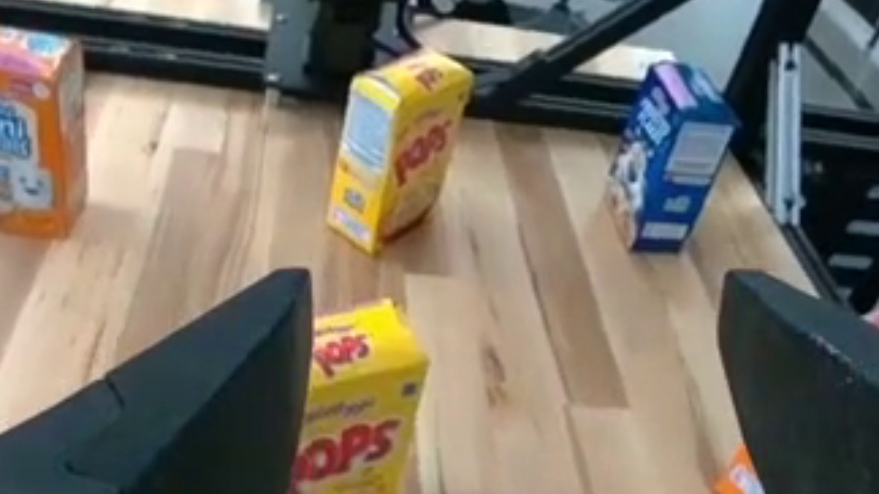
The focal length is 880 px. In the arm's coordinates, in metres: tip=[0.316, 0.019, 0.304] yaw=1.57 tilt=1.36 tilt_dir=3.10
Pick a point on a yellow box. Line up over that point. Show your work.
Yellow box: pixel (348, 424)
Where the gripper would land: below the image
Gap right in the image ≈ -0.015 m
Gap up in the image ≈ 0.168 m
Image right, in the arm's axes = (cos(yaw), sin(yaw)) = (cos(1.57), sin(1.57)) = (0.001, 1.000)
Image up, in the arm's axes = (-sin(yaw), cos(yaw)) = (-1.000, 0.001)
Move = gap right × image right + gap up × image up = -0.015 × (0.001, 1.000) + 0.168 × (-1.000, 0.001) = (-0.168, -0.015) m
Goal = tip + move = (0.316, 0.019) + (-0.168, -0.015) = (0.148, 0.004) m
Length of the move = √((-0.168)² + (-0.015)²) = 0.169 m
Lined up already (within 0.02 m)? 0.169 ≥ 0.02, so no
